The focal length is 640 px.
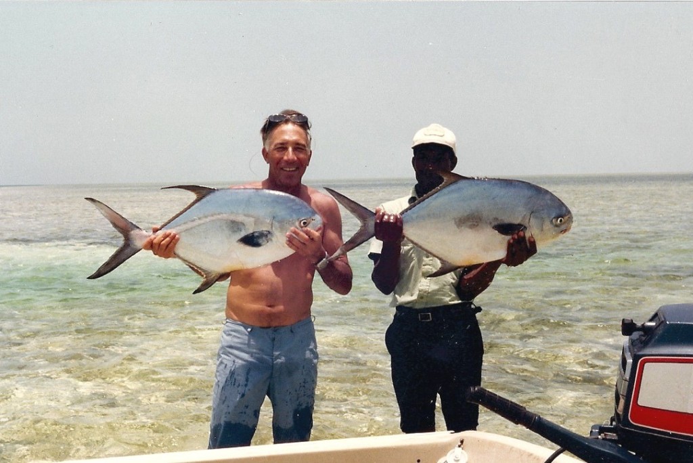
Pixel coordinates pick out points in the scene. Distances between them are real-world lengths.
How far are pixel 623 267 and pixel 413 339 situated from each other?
1320cm

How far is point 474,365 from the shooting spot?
10.4 ft

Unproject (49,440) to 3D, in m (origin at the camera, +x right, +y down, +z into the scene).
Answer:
(-2.54, 1.79, 5.45)

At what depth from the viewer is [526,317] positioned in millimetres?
9938

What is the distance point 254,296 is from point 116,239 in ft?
76.6

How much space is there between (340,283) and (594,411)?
4.06m

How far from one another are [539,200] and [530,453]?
104 cm

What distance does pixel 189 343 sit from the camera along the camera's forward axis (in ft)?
29.8

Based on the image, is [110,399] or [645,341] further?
[110,399]

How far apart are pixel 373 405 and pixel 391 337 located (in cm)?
315

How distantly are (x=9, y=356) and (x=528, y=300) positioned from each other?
8261 mm

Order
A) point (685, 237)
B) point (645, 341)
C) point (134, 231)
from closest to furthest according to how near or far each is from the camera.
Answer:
point (645, 341)
point (134, 231)
point (685, 237)

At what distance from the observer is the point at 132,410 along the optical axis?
6223 mm

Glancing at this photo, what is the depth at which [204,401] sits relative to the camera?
21.3ft

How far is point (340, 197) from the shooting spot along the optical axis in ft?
9.09

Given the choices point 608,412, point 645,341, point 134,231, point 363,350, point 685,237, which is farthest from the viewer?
point 685,237

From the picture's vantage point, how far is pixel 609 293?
39.0ft

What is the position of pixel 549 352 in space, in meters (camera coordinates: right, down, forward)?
(2.51, 1.50, 7.89)

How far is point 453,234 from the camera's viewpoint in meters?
2.89

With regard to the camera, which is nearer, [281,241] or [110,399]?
[281,241]

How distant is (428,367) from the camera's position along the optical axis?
3.17 metres

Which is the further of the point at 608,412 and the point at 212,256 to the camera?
the point at 608,412

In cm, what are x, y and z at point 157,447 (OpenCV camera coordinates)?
(-159, 181, 535)
